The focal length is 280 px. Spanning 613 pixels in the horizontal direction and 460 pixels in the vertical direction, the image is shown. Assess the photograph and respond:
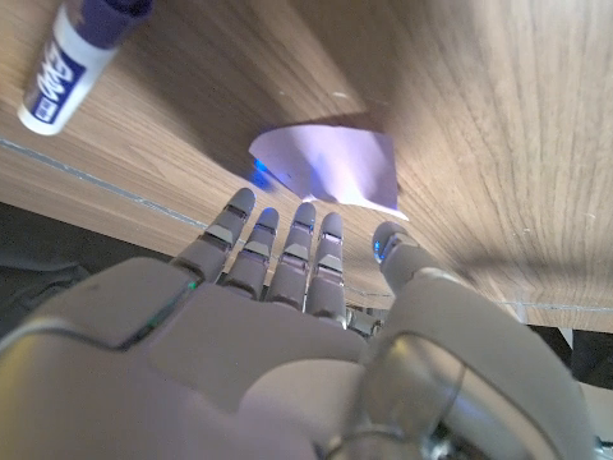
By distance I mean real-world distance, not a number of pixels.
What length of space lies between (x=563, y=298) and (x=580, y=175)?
30.3cm

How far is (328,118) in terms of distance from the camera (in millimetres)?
130

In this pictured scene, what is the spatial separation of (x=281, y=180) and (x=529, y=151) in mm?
132

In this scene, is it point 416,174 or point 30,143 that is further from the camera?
point 30,143

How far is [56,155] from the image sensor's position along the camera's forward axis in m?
0.22

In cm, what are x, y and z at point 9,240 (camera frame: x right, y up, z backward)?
(-41.3, -1.5, -39.2)

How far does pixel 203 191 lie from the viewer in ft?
0.77

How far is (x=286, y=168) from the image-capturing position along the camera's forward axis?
17.3cm

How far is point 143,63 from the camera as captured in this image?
120 mm

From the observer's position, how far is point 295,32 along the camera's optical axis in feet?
0.32

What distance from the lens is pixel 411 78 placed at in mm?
105

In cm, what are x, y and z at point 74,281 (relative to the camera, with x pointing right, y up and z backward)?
(-36.0, -7.5, -43.6)

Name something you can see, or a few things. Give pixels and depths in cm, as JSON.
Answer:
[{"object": "marker", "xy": [81, 54], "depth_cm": 10.0}, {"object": "sticky note", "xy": [331, 162], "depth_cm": 16.0}]

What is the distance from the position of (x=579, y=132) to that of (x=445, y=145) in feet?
0.16

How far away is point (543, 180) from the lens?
0.479 ft

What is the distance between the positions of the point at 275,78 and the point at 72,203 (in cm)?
34.9

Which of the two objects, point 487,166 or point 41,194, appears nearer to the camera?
point 487,166

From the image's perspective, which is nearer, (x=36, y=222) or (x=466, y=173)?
(x=466, y=173)
